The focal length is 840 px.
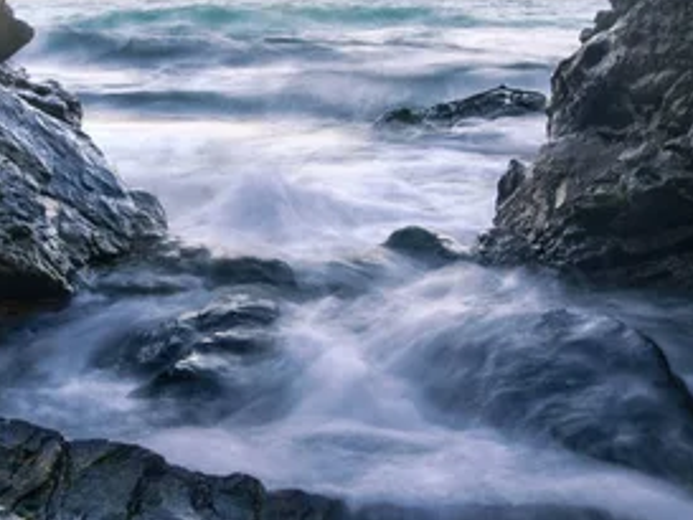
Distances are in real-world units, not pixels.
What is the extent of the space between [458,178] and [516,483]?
762cm

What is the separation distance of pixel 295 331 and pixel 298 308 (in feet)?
1.69

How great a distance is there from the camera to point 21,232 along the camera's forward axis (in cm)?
580

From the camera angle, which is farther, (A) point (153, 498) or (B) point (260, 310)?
(B) point (260, 310)

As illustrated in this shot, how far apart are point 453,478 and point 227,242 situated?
4564 mm

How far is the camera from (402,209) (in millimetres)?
9571

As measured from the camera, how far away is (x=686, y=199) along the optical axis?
5485mm

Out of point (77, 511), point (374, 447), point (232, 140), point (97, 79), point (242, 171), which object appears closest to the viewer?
point (77, 511)

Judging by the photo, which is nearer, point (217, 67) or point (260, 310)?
point (260, 310)

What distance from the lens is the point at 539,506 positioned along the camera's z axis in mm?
3540

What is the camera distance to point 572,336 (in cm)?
463

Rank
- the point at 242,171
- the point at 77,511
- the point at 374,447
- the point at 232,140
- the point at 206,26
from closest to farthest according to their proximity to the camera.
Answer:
1. the point at 77,511
2. the point at 374,447
3. the point at 242,171
4. the point at 232,140
5. the point at 206,26

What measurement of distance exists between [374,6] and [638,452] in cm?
3940

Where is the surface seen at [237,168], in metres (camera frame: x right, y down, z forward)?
(-1.48, -1.24, 11.12)

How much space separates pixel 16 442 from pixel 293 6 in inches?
1530

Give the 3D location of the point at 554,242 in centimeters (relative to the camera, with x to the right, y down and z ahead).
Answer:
(156, -14, 638)

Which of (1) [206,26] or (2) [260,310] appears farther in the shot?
(1) [206,26]

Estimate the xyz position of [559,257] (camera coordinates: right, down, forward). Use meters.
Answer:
(1.57, -0.03, 6.28)

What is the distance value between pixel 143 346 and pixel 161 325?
238 millimetres

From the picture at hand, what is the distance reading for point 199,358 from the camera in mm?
5076

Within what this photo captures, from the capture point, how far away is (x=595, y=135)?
21.8 feet

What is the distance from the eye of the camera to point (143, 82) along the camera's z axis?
67.6 feet

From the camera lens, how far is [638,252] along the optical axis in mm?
5840
